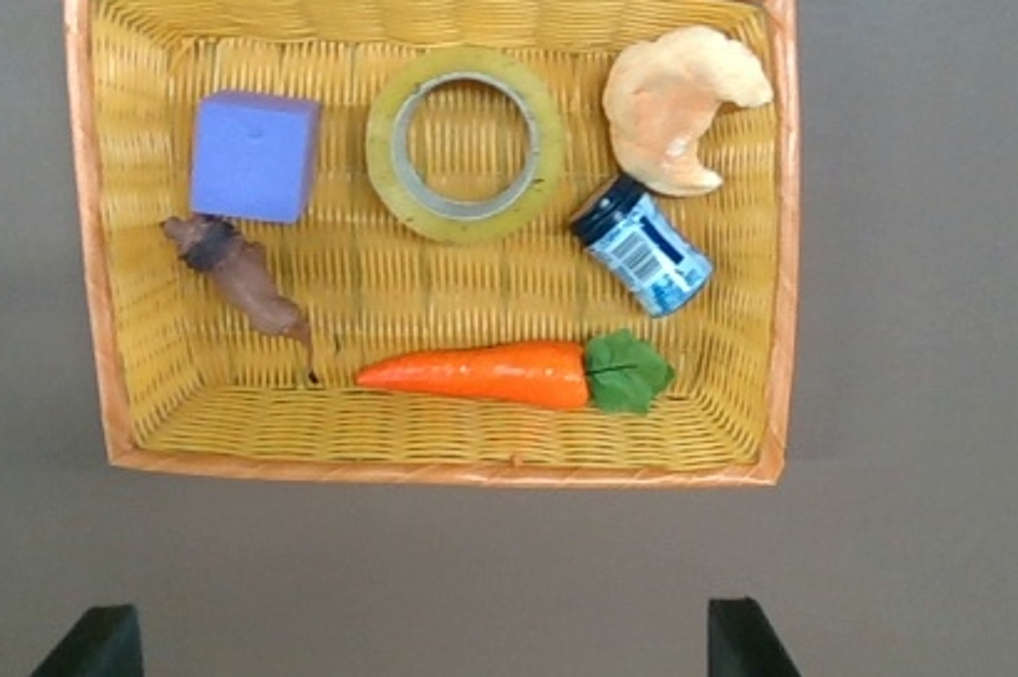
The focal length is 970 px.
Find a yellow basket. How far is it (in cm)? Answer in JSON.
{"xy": [205, 396], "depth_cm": 59.9}
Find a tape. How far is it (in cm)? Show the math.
Position in the image: (461, 222)
Endpoints: (367, 144), (563, 144)
Apparent span = 563 − 367 = 196 px
True span ≈ 11.0 cm
Distance from the camera = focal length × true span / apparent span = 970 × 11.0 / 196 = 54.4 cm
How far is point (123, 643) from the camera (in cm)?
14.3
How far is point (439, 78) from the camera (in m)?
0.534
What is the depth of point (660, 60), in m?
0.523
